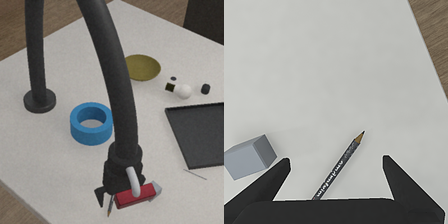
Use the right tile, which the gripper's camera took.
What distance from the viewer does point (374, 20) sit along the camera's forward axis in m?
0.139

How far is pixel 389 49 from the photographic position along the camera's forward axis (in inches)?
5.68

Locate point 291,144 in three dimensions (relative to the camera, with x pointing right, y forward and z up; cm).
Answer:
(-4.6, 17.5, -3.5)

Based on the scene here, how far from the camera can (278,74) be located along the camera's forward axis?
157 mm

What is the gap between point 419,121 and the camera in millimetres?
159

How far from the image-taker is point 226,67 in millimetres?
159

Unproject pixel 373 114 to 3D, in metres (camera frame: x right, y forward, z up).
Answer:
(0.039, 0.161, -0.003)

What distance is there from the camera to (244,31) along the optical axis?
0.150 m

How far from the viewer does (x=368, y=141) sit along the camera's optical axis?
0.168 meters

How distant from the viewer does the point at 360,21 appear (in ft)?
0.461

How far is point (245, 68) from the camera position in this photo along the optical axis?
158 mm
